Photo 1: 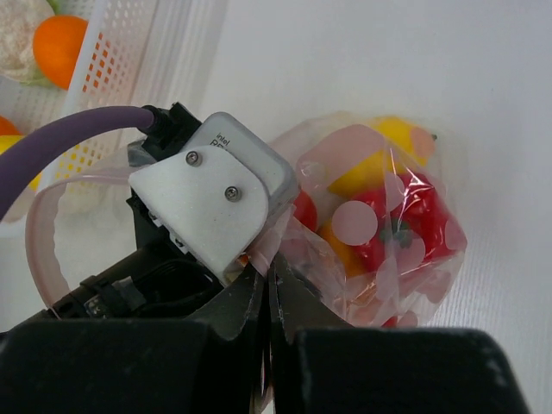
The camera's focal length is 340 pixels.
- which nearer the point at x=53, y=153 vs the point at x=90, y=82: point at x=53, y=153
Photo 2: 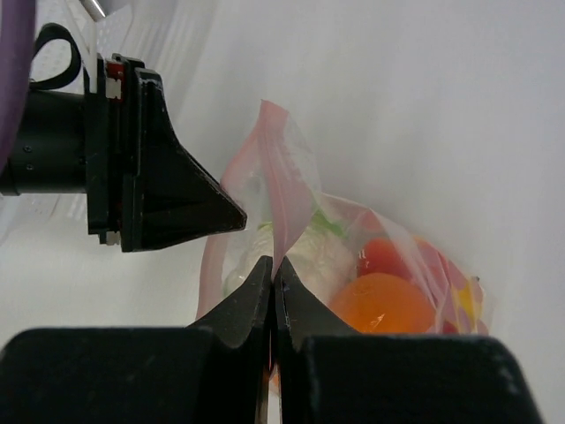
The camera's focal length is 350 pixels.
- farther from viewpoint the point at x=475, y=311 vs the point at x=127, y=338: point at x=475, y=311
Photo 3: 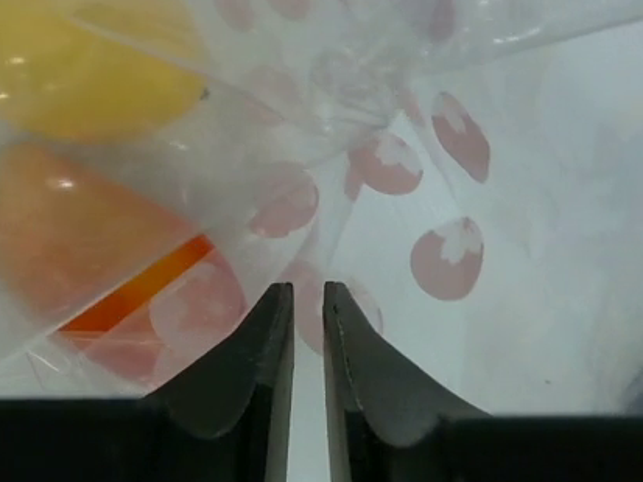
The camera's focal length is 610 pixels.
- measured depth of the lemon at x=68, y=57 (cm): 22
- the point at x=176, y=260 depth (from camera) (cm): 24
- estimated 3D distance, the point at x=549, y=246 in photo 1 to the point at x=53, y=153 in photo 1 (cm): 34
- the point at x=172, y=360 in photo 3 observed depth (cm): 23
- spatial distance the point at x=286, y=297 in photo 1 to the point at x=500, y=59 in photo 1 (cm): 33
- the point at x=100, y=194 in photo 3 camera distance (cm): 22
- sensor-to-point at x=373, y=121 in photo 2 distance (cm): 40
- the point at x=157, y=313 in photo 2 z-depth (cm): 38
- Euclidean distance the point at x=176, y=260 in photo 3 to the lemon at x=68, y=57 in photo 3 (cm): 9
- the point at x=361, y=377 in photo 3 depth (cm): 9
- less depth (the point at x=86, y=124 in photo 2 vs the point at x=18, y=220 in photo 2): point at x=86, y=124 in photo 2
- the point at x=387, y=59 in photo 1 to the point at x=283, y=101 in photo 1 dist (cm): 11
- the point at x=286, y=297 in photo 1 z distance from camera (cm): 9
